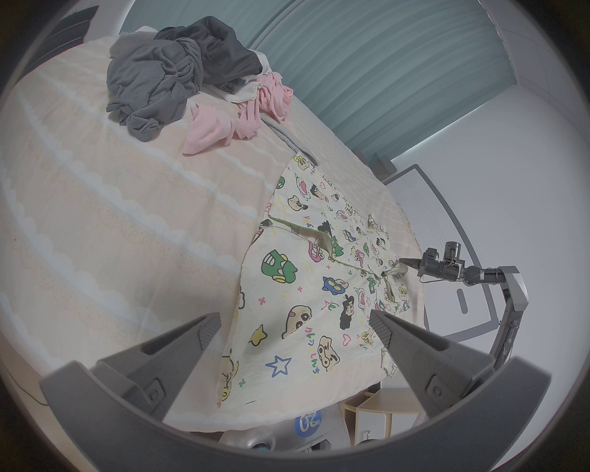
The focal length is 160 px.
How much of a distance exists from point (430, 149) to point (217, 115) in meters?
1.979

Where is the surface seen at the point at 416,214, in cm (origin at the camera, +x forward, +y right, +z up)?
(112.0, 102.2, 17.4)

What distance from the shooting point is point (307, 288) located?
21.4 centimetres

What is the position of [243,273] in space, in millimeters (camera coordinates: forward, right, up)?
(163, -54, -41)

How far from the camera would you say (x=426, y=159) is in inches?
47.26

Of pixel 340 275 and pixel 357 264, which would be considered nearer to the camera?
pixel 340 275

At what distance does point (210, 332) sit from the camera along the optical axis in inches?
3.16

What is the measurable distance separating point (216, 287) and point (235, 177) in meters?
0.155

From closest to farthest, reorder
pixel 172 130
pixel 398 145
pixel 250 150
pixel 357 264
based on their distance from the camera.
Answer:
pixel 172 130, pixel 250 150, pixel 357 264, pixel 398 145

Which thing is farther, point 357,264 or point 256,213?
point 357,264

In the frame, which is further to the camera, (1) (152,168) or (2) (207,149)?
(2) (207,149)

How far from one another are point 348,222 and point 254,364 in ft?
1.239

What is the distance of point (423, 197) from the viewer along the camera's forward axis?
112.3 cm

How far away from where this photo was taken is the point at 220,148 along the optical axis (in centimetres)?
21.9

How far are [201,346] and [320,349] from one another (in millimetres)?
162

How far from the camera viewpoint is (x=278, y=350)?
0.143 m

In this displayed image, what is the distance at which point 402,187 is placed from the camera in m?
1.296

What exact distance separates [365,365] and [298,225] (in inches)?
11.68

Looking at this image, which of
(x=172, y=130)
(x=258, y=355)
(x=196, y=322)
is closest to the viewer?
(x=196, y=322)

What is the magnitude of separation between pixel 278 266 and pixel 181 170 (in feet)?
0.551

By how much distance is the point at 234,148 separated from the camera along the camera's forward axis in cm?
24.0

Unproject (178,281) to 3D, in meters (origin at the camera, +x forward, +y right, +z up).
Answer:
(0.117, -0.100, -0.040)

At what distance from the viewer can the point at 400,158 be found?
1.466m
